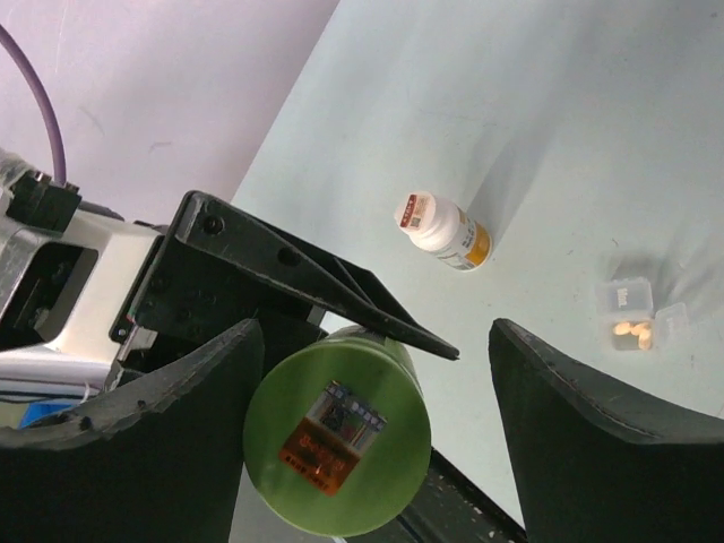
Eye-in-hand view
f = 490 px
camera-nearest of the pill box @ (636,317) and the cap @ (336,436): the cap
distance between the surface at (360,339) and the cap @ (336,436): 1.4 inches
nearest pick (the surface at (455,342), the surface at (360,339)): the surface at (360,339)
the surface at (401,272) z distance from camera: 21.1 inches
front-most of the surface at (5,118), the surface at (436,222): the surface at (436,222)
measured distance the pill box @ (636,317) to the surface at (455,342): 6.4 inches
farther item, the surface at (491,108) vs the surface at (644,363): the surface at (491,108)
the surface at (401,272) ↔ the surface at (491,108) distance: 7.9 inches
